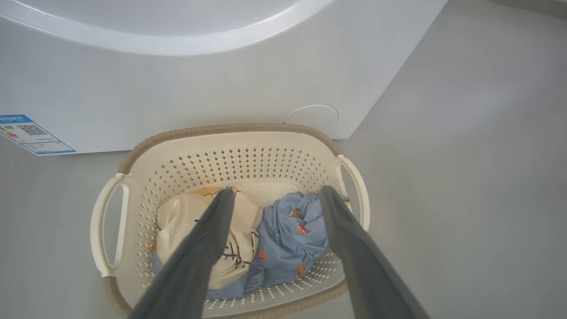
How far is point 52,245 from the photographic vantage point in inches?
11.92

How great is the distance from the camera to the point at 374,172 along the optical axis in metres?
0.452

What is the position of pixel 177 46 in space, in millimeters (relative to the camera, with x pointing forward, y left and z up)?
(230, 114, 116)

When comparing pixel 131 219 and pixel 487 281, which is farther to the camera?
pixel 487 281

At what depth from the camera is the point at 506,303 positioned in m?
0.363

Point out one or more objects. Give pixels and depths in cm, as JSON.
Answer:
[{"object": "clothes", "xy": [284, 239], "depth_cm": 29.6}]

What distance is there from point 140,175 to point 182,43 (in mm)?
163

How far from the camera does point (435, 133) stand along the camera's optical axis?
534 mm

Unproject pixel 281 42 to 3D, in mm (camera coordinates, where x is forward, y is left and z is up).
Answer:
(236, 2, 123)

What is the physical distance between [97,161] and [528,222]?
877 millimetres

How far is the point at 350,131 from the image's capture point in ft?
1.391

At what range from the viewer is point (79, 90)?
0.243 metres

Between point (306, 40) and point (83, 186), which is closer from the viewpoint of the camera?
point (306, 40)

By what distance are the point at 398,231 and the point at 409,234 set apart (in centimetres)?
2.3

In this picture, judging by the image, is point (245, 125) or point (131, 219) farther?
point (245, 125)

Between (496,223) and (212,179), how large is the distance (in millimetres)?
576

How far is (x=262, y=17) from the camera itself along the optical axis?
8.74 inches

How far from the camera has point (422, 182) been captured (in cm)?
45.9
